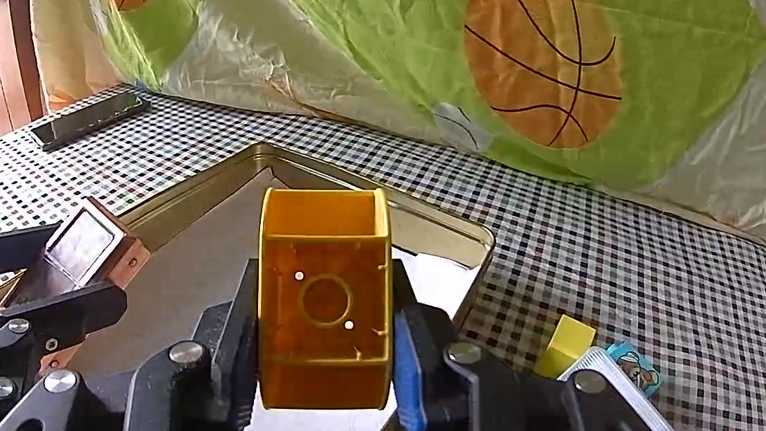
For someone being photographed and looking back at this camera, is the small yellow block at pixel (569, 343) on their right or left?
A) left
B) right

A

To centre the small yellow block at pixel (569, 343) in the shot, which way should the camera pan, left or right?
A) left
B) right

B

